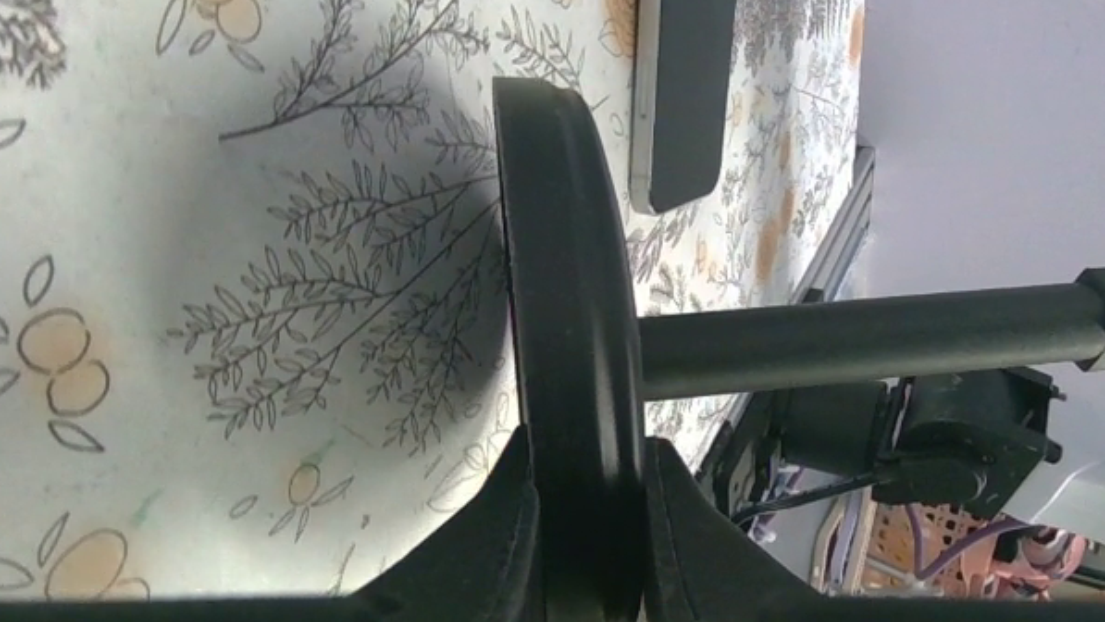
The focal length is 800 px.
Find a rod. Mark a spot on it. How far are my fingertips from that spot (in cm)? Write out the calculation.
Where the fingertips would meet: at (601, 446), depth ≈ 14.9 cm
Rod: at (846, 341), depth ≈ 16.5 cm
Ahead = object depth - fingertip depth = 16.5 - 14.9 = 1.6 cm
Right of the fingertips ≈ 5.1 cm
Down from the fingertips ≈ -2.0 cm
Distance = √(ahead² + right² + down²) = √(1.6² + 5.1² + (-2.0)²) = 5.7 cm
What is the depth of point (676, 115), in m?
0.278
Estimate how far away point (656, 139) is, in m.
0.266
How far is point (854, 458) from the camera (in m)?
0.462
